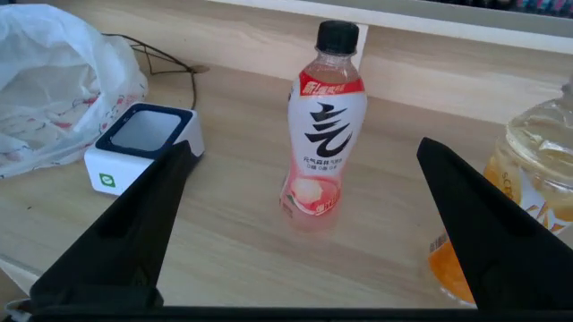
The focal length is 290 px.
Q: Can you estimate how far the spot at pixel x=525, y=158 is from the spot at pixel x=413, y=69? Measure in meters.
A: 0.375 meters
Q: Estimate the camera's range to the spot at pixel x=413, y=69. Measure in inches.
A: 20.1 inches
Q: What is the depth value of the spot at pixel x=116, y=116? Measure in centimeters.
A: 43.6 centimeters
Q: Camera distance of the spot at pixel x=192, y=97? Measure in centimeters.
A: 55.7 centimeters
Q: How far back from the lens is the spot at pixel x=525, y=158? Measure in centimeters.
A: 17.9 centimeters
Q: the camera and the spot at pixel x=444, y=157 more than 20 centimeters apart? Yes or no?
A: no
